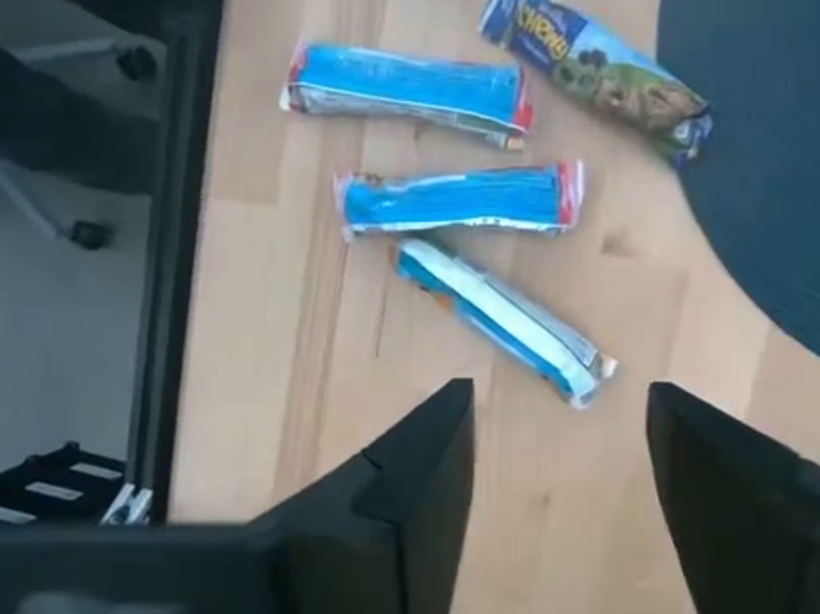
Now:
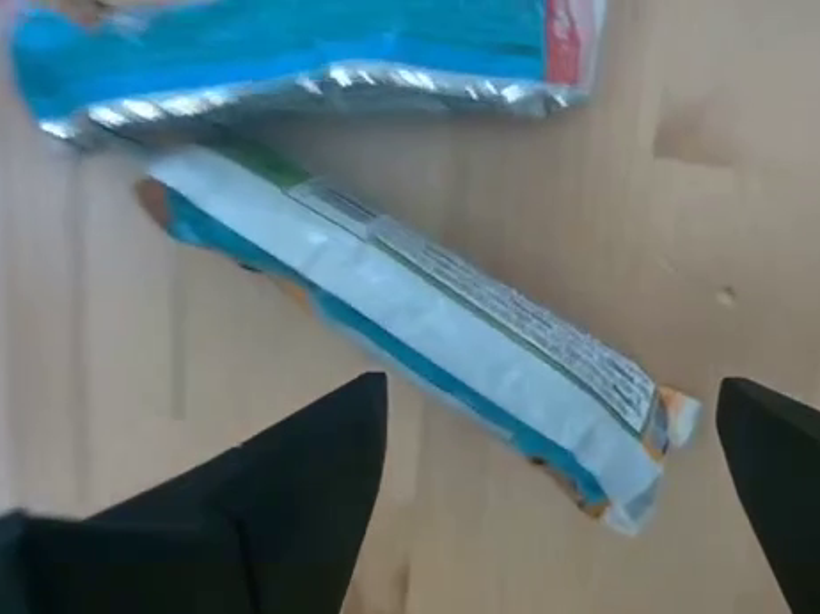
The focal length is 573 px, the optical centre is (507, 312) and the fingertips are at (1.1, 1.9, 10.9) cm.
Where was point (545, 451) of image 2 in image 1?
[549, 372]
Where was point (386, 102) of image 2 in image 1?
[492, 225]
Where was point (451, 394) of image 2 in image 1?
[510, 345]
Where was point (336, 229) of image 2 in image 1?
[471, 276]
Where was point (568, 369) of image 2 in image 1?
[561, 339]
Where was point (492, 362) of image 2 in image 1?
[530, 333]
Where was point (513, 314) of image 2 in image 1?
[540, 316]
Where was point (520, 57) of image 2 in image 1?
[548, 215]
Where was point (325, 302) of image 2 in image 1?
[463, 304]
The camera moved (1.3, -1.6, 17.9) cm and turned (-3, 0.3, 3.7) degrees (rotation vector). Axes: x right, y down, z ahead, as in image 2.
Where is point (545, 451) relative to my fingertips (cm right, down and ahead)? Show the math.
Same point in image 1: (549, 372)
Lens distortion: small
With the camera's turn undone = (549, 372) rotated by (3, -0.3, -3.7) degrees = (549, 339)
Disparity in y = 339 - 451 = -112 px
Pixels from centre = 339 - 312 = 27 px
Depth = (focal length · move down - pixels from centre · move ahead) / disparity = (573 · (-1.6) - 27 · 17.9) / (-112) = (-916.8 - 483.3) / (-112) = -1400.1 / (-112) = 12.5 cm
Right of the camera = (x - centre x) · depth / focal length = (545 - 507) · 12.5 / 573 = 0.8 cm
Down from the camera = (y - centre y) · depth / focal length = (451 - 312) · 12.5 / 573 = 3.0 cm
Offset = (right, down, depth) - fingertips = (0.8, 3.0, 12.5) - (1.1, 1.9, 10.9) = (-0.3, 1.1, 1.6) cm
Between the fingers? maybe
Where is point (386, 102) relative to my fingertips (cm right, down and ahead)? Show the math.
Same point in image 1: (492, 225)
Lens distortion: small
With the camera's turn undone = (492, 225) rotated by (3, -0.3, -3.7) degrees = (482, 195)
Disparity in x = 482 - 386 = 96 px
Pixels from centre = 482 - 507 = -25 px
Depth = (focal length · move right - pixels from centre · move ahead) / disparity = (573 · 1.3 - (-25) · 17.9) / 96 = (744.9 - (-447.5)) / 96 = 1192.4 / 96 = 12.4 cm
Right of the camera = (x - centre x) · depth / focal length = (386 - 507) · 12.4 / 573 = -2.6 cm
Down from the camera = (y - centre y) · depth / focal length = (102 - 312) · 12.4 / 573 = -4.5 cm
Offset = (right, down, depth) - fingertips = (-2.6, -4.5, 12.4) - (1.1, 1.9, 10.9) = (-3.7, -6.4, 1.5) cm
Between the fingers? no
